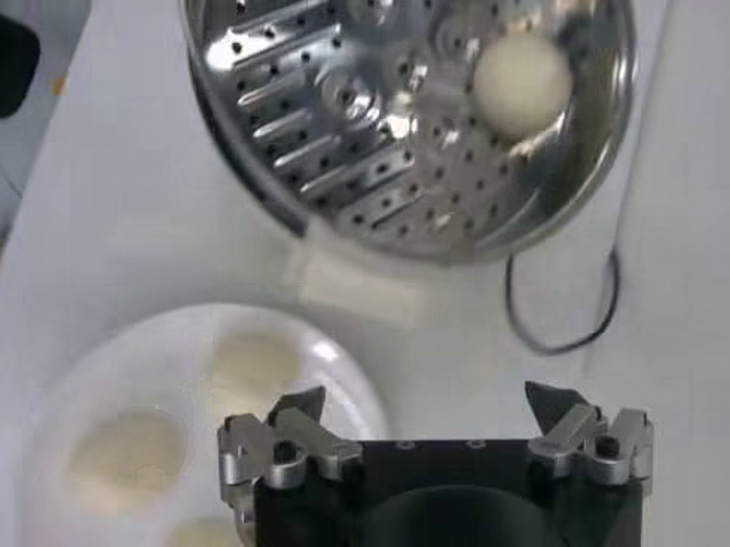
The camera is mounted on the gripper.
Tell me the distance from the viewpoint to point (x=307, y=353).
47.2 cm.
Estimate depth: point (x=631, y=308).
53.8 cm.
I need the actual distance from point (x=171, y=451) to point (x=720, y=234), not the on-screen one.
56.9 cm.
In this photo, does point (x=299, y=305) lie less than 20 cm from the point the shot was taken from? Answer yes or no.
No.
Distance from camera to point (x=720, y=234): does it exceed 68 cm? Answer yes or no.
No.
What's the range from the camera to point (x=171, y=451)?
45.0 cm.
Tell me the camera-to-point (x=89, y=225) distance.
44.5 cm.
